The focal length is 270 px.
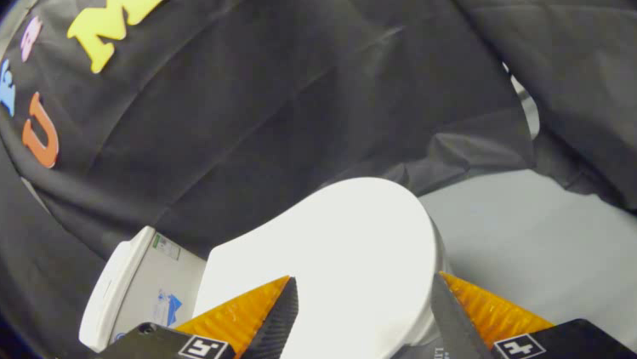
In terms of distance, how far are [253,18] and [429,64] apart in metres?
0.586

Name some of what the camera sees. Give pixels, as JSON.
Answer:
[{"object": "toilet lid", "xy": [336, 270]}]

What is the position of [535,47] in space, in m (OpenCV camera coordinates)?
(0.492, -0.365, 0.416)

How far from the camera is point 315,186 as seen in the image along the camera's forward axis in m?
1.097

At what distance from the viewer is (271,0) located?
2.181ft

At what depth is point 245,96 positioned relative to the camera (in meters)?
0.857

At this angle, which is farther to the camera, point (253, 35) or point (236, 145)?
point (236, 145)

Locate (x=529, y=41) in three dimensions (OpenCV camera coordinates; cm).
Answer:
(47.8, -38.2, 41.8)

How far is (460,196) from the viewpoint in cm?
84.6

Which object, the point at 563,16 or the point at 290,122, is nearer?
the point at 563,16

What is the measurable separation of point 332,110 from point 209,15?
1.895ft

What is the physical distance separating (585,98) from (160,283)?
1020 mm

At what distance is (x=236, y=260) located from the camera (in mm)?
476

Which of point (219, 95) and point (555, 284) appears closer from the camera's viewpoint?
point (555, 284)

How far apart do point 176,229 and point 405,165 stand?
1087 millimetres

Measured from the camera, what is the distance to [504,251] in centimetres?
54.5

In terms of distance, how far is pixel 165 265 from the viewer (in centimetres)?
49.7

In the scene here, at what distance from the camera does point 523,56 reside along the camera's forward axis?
18.59 inches
